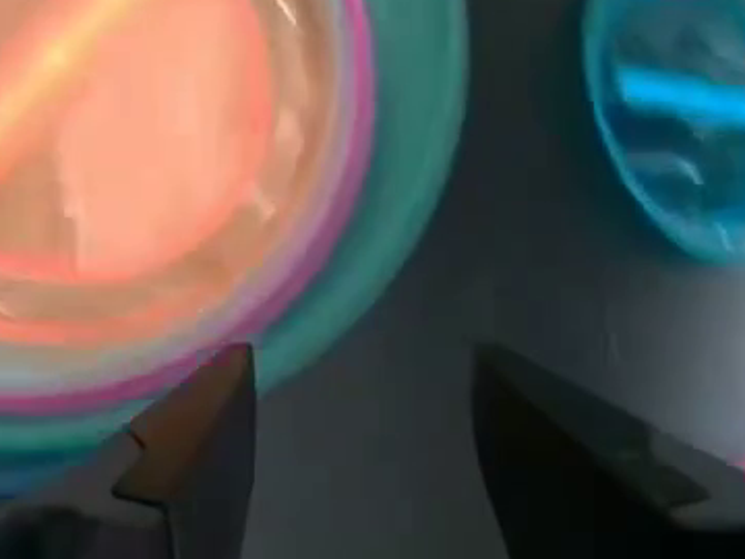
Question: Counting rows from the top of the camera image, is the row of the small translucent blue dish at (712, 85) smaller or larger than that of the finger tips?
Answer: The row number is smaller for the small translucent blue dish at (712, 85).

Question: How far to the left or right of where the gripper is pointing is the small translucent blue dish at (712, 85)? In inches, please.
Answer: 7.4 inches right to line up with the small translucent blue dish.

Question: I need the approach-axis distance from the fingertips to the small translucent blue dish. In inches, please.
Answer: 9.3 inches.

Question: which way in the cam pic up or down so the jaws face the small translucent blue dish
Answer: That's a move up.

